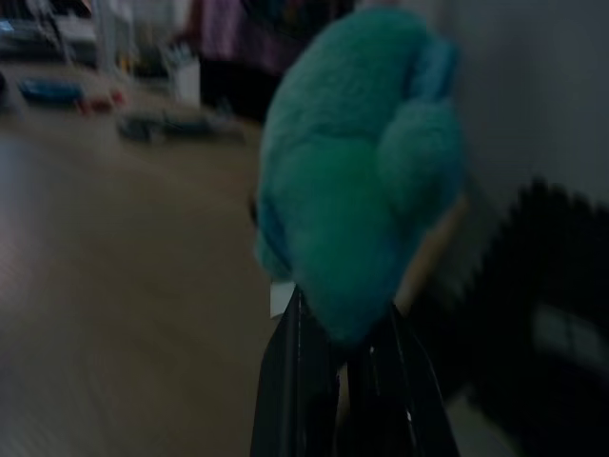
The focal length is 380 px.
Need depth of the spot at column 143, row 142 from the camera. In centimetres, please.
54.5 centimetres
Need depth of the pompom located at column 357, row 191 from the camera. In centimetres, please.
7.1 centimetres
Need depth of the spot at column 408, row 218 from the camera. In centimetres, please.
6.9 centimetres
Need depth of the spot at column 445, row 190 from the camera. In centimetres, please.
6.7 centimetres
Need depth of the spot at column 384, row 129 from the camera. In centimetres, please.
7.9 centimetres
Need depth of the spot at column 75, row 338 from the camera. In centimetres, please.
23.5 centimetres
